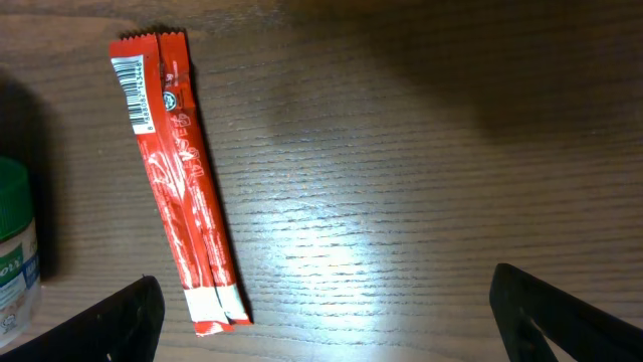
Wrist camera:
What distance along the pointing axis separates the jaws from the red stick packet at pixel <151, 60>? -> About 7.2 cm.
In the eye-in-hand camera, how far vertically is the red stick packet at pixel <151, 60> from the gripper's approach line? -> 6.0 cm up.
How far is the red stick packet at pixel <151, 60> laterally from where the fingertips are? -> 7.0 cm to the left.
